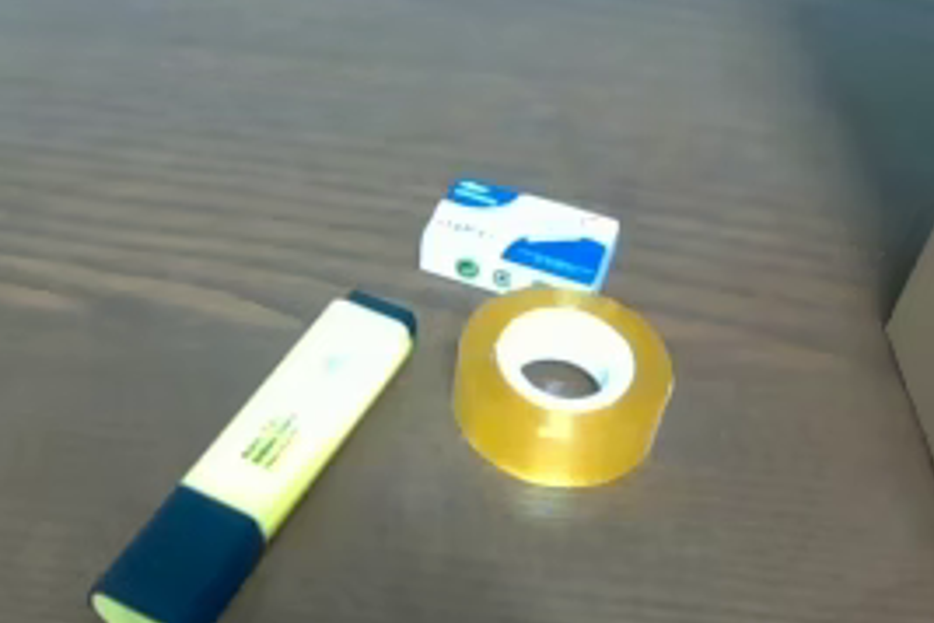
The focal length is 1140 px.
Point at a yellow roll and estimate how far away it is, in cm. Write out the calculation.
Pixel: (550, 439)
Edge pixels: (456, 375), (667, 401)
Span in pixels = √((667 − 456)² + (401 − 375)²) = 213 px
Actual span ≈ 5.4 cm
Depth = focal length × actual span / span in pixels = 1140 × 5.4 / 213 = 28.9 cm
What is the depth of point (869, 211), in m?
0.376
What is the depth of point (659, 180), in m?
0.381
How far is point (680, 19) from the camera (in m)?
0.457
